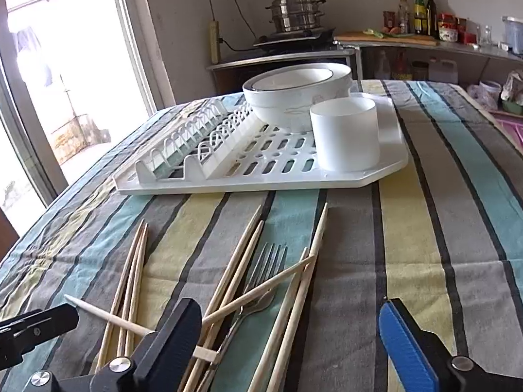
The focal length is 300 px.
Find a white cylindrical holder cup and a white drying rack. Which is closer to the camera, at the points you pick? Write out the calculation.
White cylindrical holder cup: at (345, 137), depth ~ 26.8 cm
White drying rack: at (242, 173), depth ~ 33.5 cm
Compare the depths: 26.8 < 33.5
Closer to the camera: white cylindrical holder cup
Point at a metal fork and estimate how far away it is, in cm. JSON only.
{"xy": [268, 301], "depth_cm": 20.4}
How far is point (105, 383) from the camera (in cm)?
6.1
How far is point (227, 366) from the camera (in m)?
0.169
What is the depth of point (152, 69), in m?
1.122
